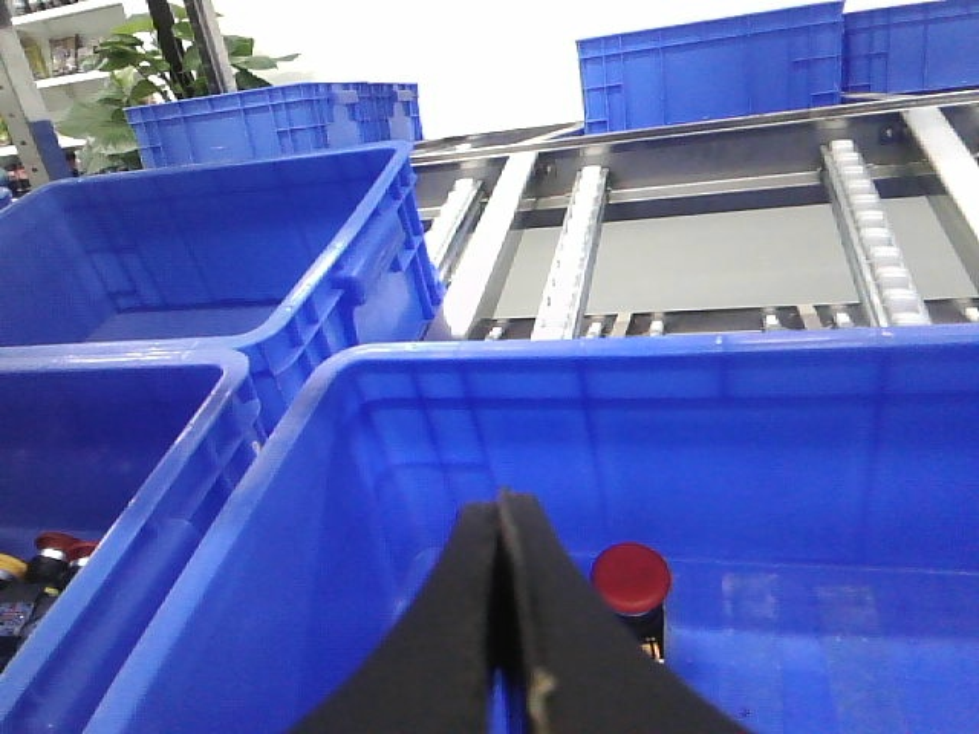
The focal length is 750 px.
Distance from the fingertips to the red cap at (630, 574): 262 mm.
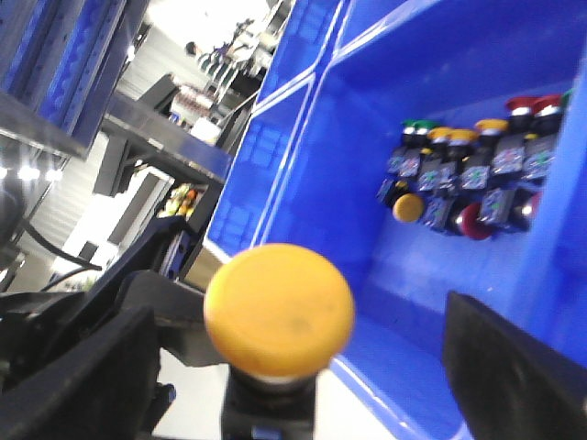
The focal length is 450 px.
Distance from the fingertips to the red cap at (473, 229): 365 mm.
